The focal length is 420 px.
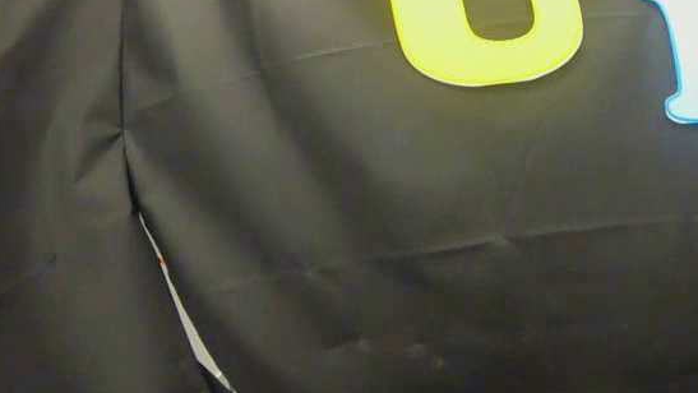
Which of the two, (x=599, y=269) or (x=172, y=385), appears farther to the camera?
(x=172, y=385)

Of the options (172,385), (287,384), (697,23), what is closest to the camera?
(697,23)

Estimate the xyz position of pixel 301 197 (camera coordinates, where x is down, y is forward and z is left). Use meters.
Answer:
(-0.001, 0.698, 0.079)

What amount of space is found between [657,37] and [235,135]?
2.283 feet

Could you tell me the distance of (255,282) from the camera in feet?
2.393

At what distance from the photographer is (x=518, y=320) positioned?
634 millimetres

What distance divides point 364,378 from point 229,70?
687mm

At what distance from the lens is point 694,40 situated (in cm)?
44.5

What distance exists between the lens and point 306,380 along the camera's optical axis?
747 millimetres

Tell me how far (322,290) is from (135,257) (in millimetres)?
355

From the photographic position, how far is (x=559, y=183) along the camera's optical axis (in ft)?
1.918

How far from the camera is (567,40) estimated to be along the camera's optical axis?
54.8cm

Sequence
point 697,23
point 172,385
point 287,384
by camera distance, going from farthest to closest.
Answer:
point 287,384, point 172,385, point 697,23

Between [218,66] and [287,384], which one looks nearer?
[218,66]

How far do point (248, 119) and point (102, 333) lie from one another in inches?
18.99

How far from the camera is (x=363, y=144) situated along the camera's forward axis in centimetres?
66.8

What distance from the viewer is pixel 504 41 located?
0.585 metres

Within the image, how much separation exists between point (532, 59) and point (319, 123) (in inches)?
13.80

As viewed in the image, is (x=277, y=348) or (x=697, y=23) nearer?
(x=697, y=23)

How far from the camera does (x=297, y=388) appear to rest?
2.473ft

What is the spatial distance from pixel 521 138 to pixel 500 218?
150 mm

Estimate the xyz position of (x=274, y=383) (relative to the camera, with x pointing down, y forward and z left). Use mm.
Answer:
(416, 760, 169)

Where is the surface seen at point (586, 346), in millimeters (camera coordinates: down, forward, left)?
(290, 592, -405)
